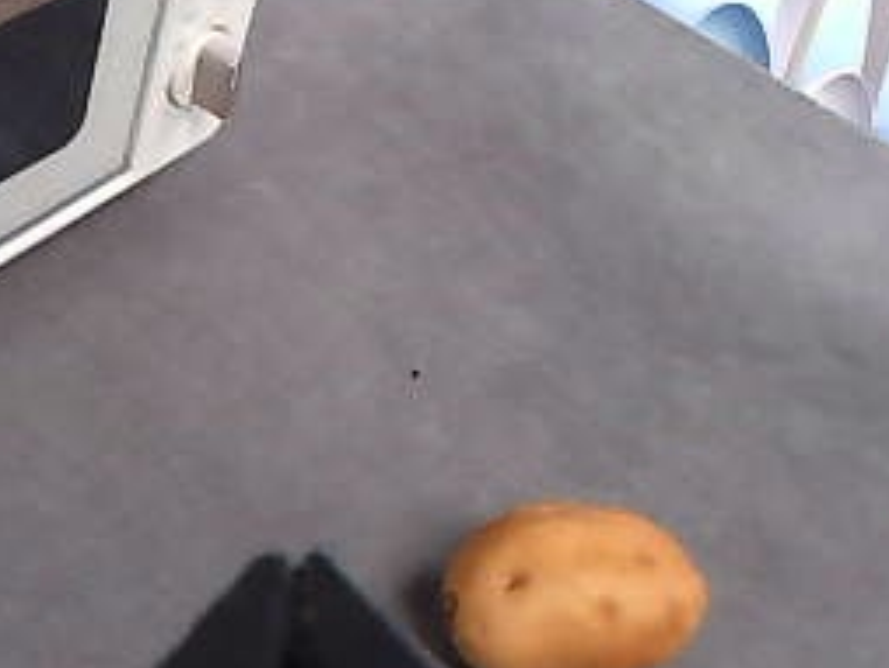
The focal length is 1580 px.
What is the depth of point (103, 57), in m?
0.595
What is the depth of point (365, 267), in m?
0.709
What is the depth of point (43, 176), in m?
0.611
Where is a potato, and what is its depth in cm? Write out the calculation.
Position in the image: (568, 592)
Edges: (446, 594), (708, 594)
Apparent span = 708 - 446 = 262 px
Actual span ≈ 9.2 cm
Depth = focal length × actual span / apparent span = 1580 × 9.2 / 262 = 55.5 cm
